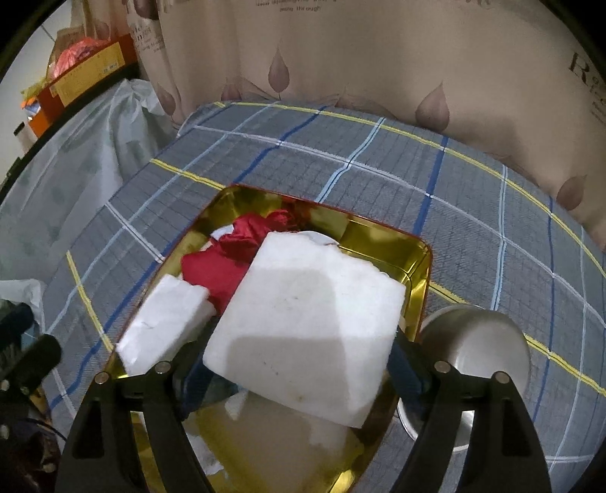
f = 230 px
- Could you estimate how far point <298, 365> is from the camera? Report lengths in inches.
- About 3.2 in.
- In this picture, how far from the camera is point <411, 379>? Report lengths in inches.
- About 2.7 in.
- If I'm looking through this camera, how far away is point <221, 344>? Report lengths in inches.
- About 3.2 in.
